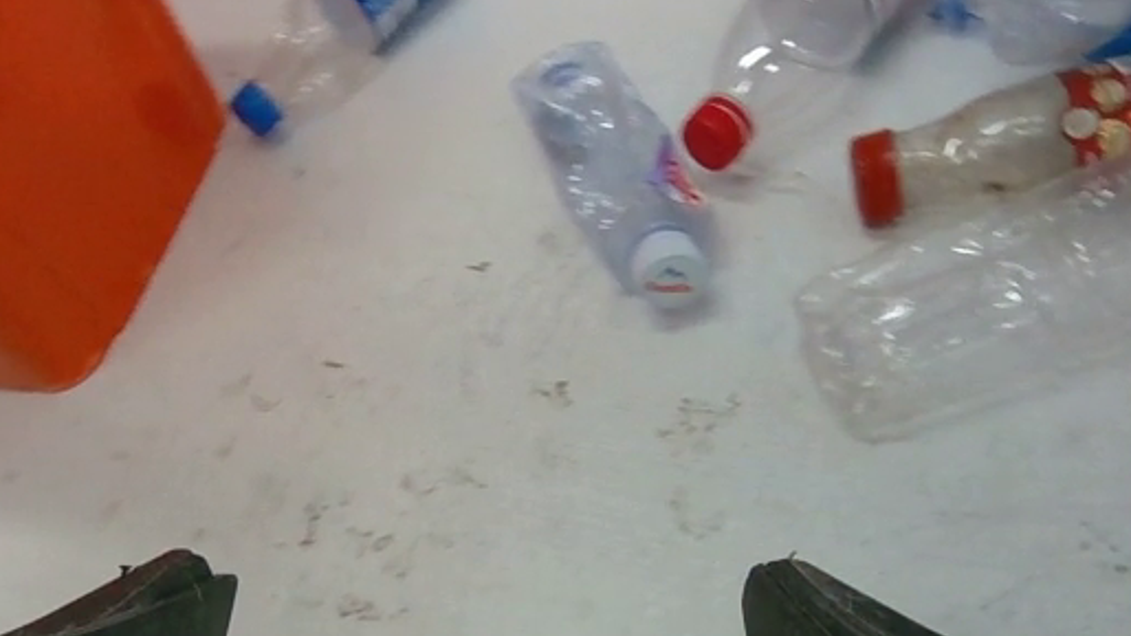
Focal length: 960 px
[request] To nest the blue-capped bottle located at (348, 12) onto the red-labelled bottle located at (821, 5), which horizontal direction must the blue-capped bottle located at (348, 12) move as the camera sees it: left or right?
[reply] Right
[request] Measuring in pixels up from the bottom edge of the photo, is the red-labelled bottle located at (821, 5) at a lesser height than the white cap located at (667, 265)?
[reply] No
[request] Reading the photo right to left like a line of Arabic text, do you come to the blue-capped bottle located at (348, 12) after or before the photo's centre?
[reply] After
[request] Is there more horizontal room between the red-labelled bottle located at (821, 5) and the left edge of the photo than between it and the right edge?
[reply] Yes
